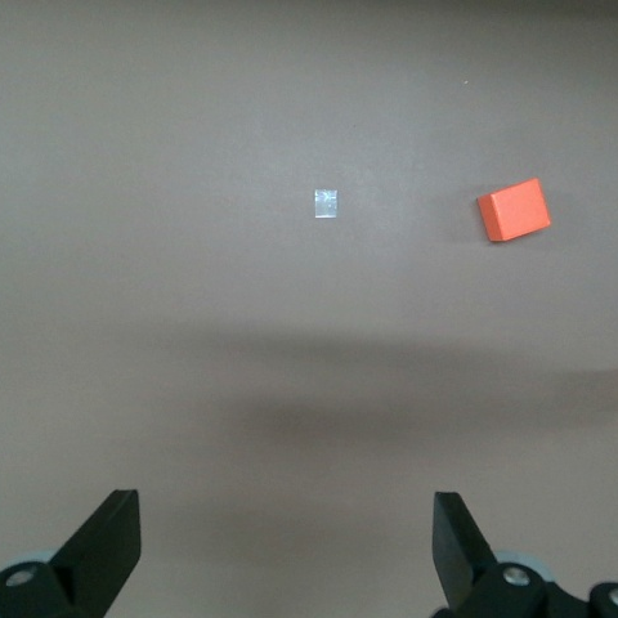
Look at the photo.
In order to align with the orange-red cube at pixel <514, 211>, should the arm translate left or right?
Right
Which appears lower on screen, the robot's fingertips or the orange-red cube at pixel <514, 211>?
The robot's fingertips
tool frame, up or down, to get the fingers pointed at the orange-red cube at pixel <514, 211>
Up
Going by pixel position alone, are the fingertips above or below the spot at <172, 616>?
Above
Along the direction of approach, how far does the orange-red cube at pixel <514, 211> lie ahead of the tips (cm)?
33.9 cm
